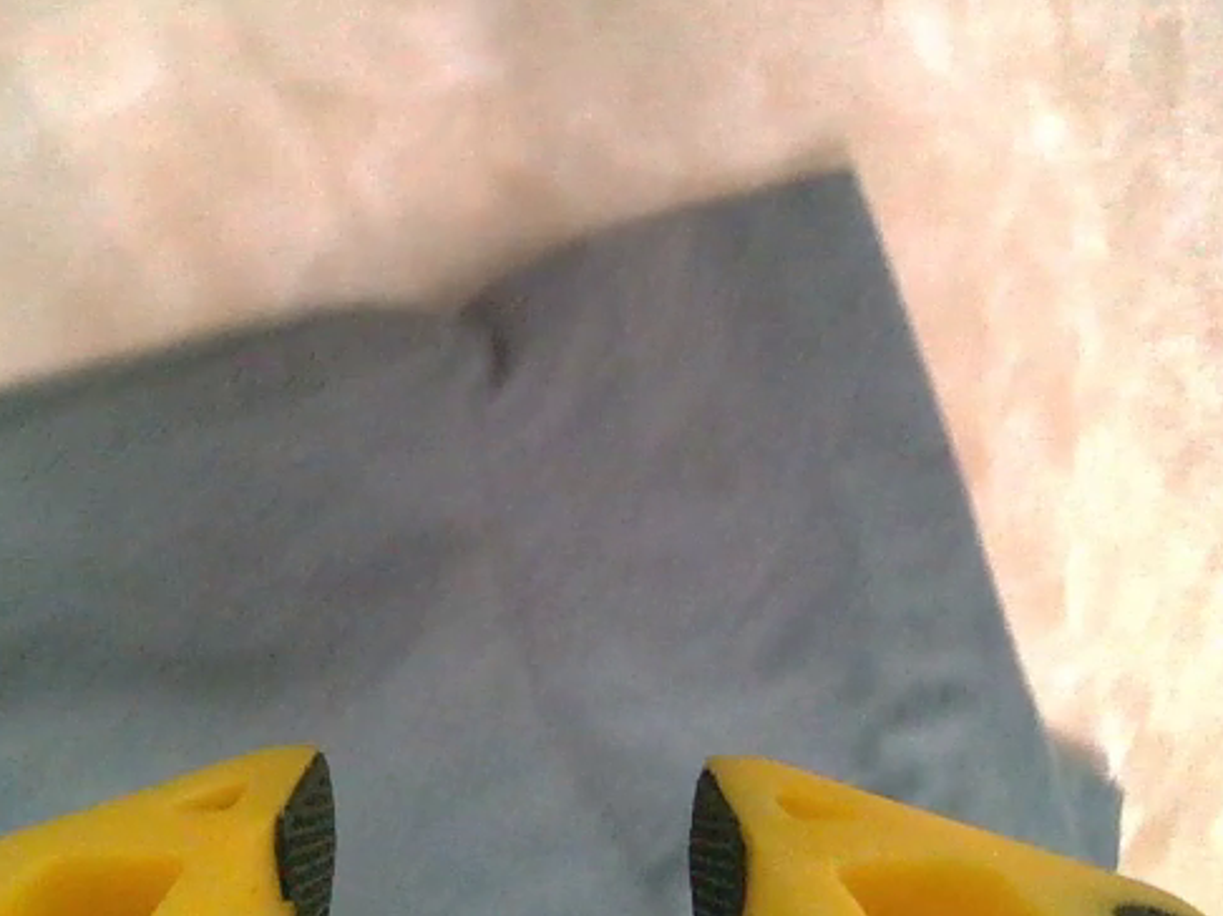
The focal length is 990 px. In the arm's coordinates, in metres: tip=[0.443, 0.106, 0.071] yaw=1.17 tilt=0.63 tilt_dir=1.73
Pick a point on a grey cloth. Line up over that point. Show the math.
Grey cloth: at (597, 532)
Going straight down, the gripper lands at: (311, 638)
Gap right in the image ≈ 0.048 m
Gap up in the image ≈ 0.010 m
Image right, in the arm's axes = (cos(yaw), sin(yaw)) = (cos(1.17), sin(1.17)) = (0.390, 0.921)
Image up, in the arm's axes = (-sin(yaw), cos(yaw)) = (-0.921, 0.390)
Move = gap right × image right + gap up × image up = 0.048 × (0.390, 0.921) + 0.010 × (-0.921, 0.390) = (0.010, 0.048) m
Goal = tip + move = (0.443, 0.106) + (0.010, 0.048) = (0.453, 0.154) m
Length of the move = √(0.010² + 0.048²) = 0.049 m
Lined up before moving (within 0.02 m)? 0.049 ≥ 0.02, so no
